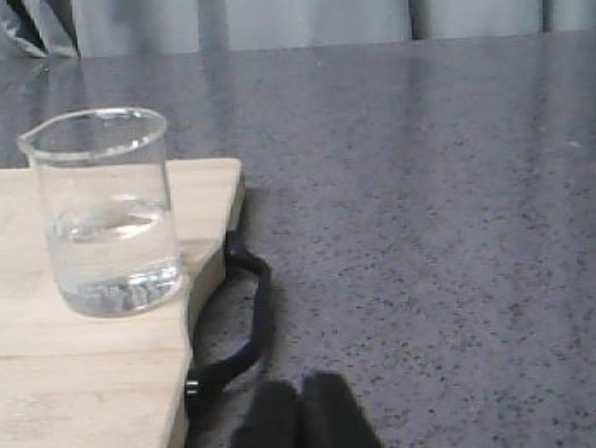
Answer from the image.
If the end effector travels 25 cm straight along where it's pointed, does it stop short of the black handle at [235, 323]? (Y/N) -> N
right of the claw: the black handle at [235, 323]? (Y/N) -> N
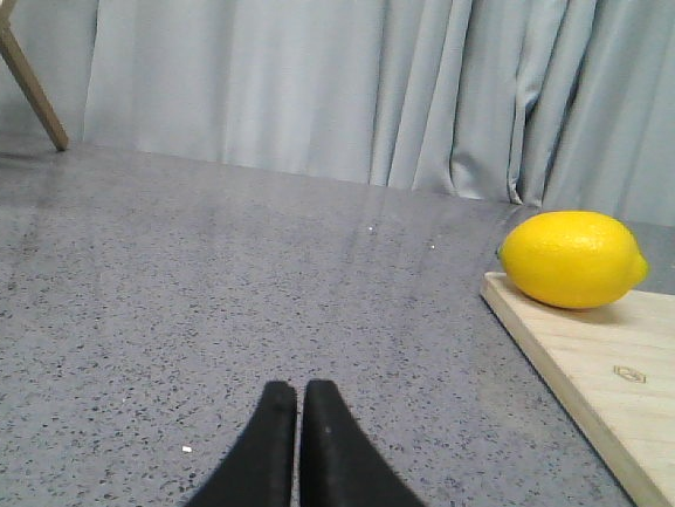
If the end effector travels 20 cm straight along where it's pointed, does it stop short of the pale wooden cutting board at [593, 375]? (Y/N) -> N
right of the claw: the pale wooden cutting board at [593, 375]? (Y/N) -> Y
